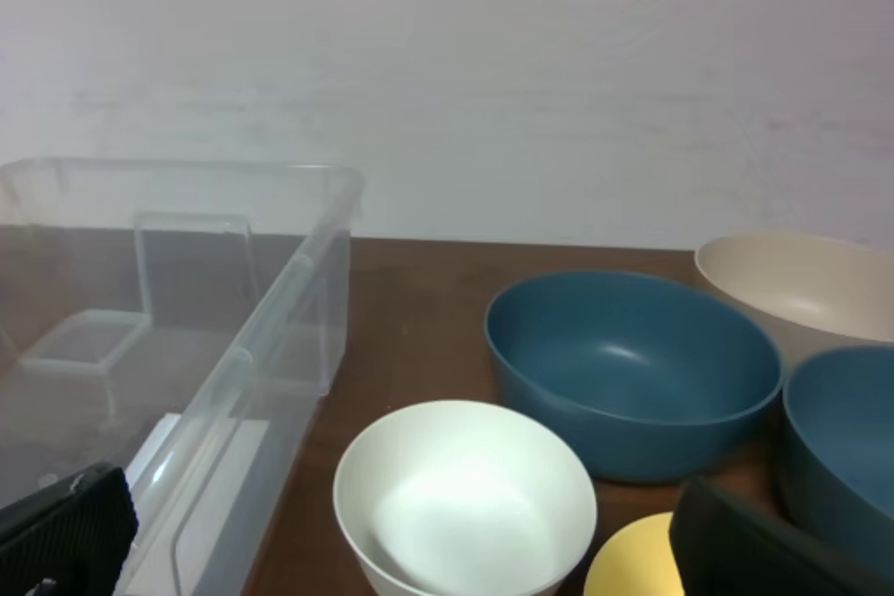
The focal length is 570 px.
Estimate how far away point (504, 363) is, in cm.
31.2
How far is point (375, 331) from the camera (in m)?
0.46
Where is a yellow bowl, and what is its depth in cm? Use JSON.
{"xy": [633, 582], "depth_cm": 24.2}
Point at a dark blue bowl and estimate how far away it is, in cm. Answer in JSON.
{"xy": [636, 365], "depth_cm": 40.1}
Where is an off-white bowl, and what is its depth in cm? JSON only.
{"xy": [462, 487], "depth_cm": 31.1}
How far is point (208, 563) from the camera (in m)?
0.21
